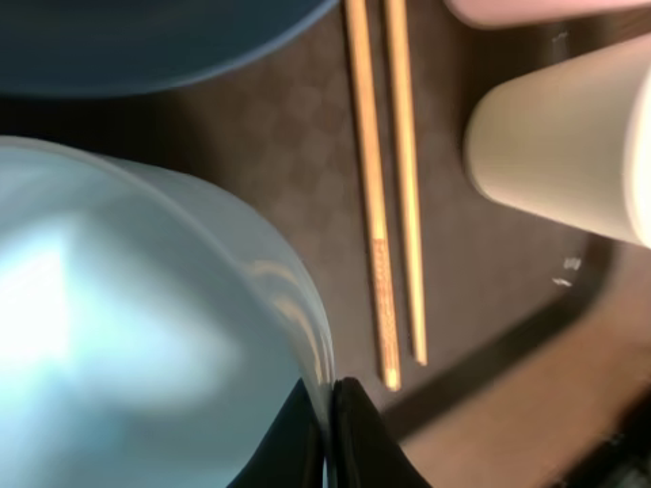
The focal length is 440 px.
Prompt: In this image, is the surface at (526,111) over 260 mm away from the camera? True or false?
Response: False

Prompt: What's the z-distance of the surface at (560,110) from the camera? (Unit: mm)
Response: Its depth is about 150 mm.

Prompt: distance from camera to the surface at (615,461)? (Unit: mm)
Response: About 310 mm from the camera.

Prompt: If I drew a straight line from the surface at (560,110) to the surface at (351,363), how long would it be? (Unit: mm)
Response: About 131 mm.

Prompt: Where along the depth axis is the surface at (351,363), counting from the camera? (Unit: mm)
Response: Approximately 200 mm.

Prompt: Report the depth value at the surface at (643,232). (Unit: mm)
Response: Maybe 134 mm.

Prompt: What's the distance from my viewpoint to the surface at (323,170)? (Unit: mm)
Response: Close to 176 mm.

